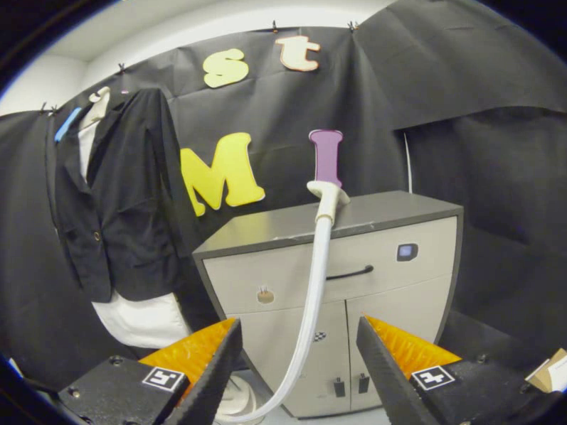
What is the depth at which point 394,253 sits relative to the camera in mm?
377

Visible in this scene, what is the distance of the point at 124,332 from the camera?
1.394ft

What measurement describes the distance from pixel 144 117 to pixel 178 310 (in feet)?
1.78

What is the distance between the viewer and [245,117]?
33.15 inches

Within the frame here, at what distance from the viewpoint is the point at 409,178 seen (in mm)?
846

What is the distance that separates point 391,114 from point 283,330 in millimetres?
950

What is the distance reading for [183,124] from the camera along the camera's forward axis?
31.88 inches

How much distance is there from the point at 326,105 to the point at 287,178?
39.9 centimetres

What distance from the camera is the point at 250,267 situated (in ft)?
1.30

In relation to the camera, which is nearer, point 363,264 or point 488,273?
point 363,264

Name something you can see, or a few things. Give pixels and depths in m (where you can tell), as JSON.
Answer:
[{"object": "dark handle", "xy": [349, 273], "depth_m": 0.386}, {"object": "white shirt", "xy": [146, 322], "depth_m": 0.423}, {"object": "grey cabinet", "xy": [282, 229]}]

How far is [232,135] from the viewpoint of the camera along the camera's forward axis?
0.84 metres

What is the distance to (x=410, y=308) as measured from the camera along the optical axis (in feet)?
1.32

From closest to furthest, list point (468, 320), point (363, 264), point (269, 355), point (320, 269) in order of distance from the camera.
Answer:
point (320, 269), point (363, 264), point (269, 355), point (468, 320)

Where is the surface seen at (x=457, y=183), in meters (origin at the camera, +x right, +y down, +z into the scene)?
(0.582, -0.133, 0.609)

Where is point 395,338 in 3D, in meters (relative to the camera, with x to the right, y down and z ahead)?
(0.062, 0.080, 0.098)

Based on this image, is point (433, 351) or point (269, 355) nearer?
point (433, 351)

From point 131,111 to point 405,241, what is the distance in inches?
28.69
